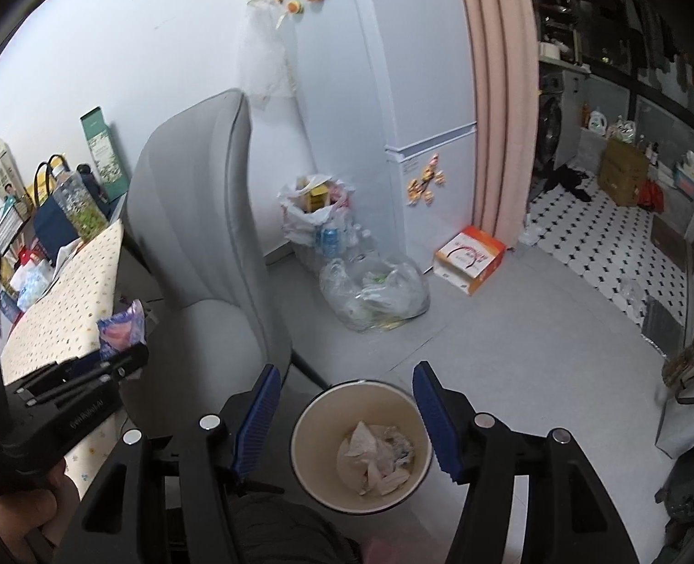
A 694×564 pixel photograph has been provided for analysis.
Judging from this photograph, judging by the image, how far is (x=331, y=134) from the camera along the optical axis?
0.935 metres

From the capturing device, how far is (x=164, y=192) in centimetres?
52.6

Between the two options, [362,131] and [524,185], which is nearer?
[362,131]

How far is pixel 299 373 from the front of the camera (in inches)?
37.90

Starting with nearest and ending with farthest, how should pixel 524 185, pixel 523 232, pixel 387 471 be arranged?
pixel 387 471, pixel 524 185, pixel 523 232

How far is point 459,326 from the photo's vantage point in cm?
98.0

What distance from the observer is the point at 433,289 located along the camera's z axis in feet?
3.669

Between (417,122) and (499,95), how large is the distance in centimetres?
37.2

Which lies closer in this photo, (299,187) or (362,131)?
(362,131)

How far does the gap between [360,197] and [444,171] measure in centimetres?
33.2

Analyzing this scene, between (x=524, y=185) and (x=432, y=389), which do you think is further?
(x=524, y=185)

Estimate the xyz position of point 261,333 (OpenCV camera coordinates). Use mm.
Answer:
(-150, 90, 472)

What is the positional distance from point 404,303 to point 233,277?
623 mm

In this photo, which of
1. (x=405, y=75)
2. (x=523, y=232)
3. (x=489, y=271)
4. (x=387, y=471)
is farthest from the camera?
(x=523, y=232)

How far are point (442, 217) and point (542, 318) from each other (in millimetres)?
576

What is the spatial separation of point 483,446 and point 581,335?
1.178 m

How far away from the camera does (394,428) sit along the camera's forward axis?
0.604 meters

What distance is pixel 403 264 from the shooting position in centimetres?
86.2

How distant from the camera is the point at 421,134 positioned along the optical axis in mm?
753

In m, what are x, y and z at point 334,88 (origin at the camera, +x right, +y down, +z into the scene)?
(-0.039, -0.626, 0.754)

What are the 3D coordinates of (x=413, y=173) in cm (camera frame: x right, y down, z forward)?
(21.0, -34.2, 82.2)

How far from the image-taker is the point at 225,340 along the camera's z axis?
0.579 metres

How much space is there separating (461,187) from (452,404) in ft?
3.641
